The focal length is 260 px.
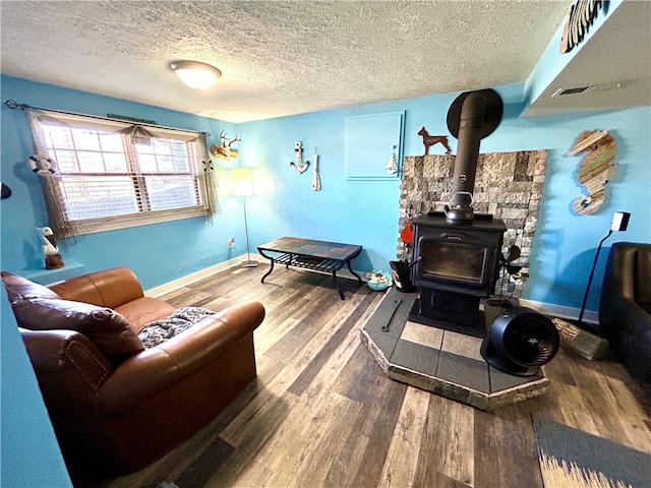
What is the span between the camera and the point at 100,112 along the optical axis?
2.51 meters

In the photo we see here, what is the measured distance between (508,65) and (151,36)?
2440 mm

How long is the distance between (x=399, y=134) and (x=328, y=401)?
2.67m

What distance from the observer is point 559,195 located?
239cm

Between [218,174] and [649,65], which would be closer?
[649,65]

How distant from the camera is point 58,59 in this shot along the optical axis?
1.76 m

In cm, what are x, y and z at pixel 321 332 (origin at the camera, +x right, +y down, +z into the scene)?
(-3, 82, 236)

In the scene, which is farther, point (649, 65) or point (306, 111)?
point (306, 111)

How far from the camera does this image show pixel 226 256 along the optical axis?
405 cm

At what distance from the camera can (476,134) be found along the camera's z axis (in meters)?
2.13

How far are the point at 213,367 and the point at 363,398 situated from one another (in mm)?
966

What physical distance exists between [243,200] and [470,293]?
11.4 feet

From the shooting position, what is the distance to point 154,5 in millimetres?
1242

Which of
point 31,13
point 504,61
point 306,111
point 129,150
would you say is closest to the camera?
point 31,13

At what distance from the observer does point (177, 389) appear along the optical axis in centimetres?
129

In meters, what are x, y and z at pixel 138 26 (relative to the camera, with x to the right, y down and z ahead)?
(-1.03, -1.19, 1.41)

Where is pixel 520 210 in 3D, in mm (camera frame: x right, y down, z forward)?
(1906, -323, 2508)

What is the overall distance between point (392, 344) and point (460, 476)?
839mm

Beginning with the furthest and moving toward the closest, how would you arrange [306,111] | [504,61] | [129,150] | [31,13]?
[306,111], [129,150], [504,61], [31,13]

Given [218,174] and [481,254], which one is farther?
[218,174]

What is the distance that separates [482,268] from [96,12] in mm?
2772

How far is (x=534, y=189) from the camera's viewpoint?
7.97 feet

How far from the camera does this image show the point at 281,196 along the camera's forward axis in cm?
386
